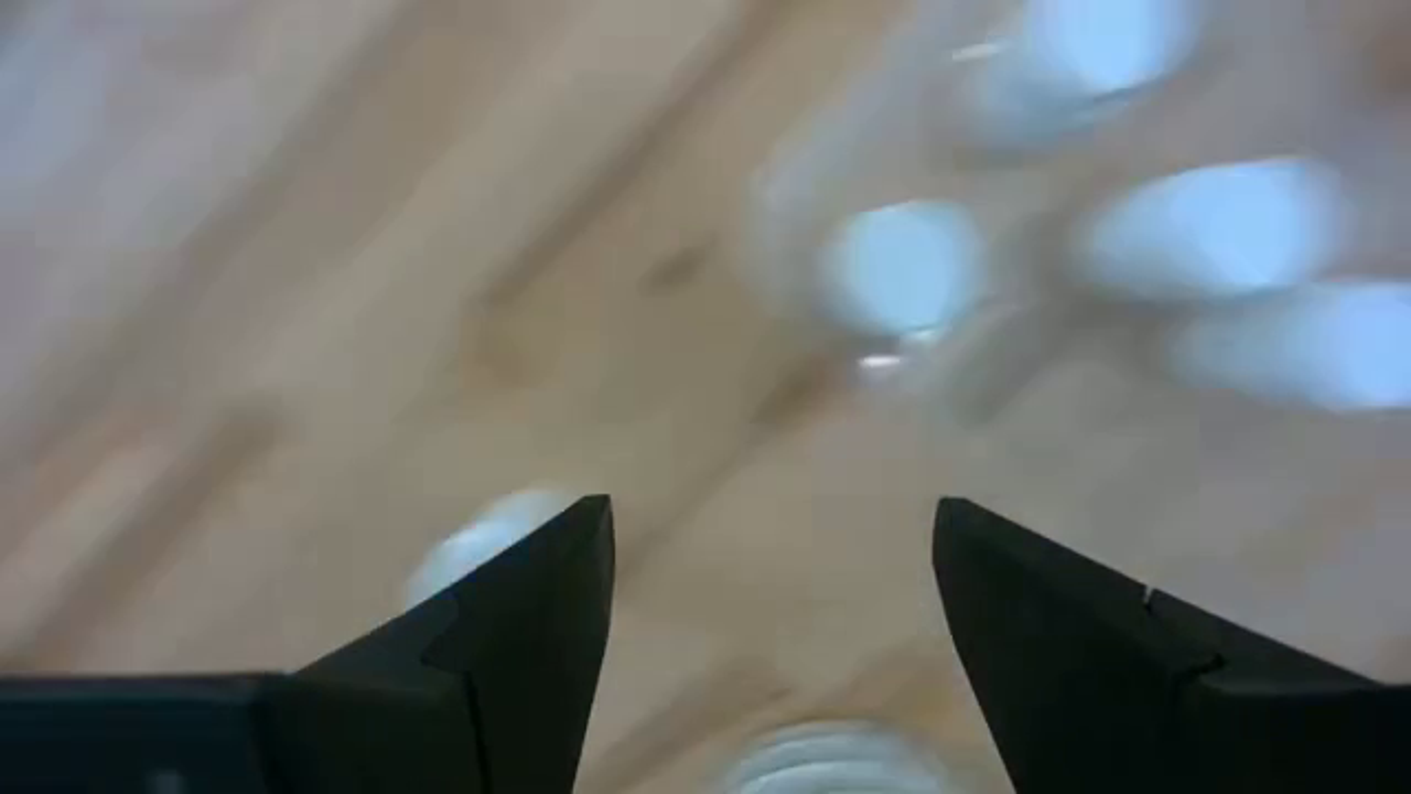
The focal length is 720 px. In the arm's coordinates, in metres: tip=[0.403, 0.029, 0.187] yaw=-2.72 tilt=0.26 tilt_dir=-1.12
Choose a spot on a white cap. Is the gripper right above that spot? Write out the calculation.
White cap: pixel (1226, 230)
Going straight down, the gripper lands at: (740, 409)
Offset right in the picture ≈ 0.148 m
Offset up in the picture ≈ 0.063 m
Picture right, in the arm's axes = (cos(yaw), sin(yaw)) = (cos(-2.72), sin(-2.72)) = (-0.912, -0.409)
Picture up, in the arm's axes = (-sin(yaw), cos(yaw)) = (0.409, -0.912)
Move = offset right × picture right + offset up × picture up = 0.148 × (-0.912, -0.409) + 0.063 × (0.409, -0.912) = (-0.109, -0.118) m
Goal = tip + move = (0.403, 0.029) + (-0.109, -0.118) = (0.294, -0.089) m
Distance to move = √((-0.109)² + (-0.118)²) = 0.161 m
Lined up (within 0.02 m)? 0.161 ≥ 0.02, so no
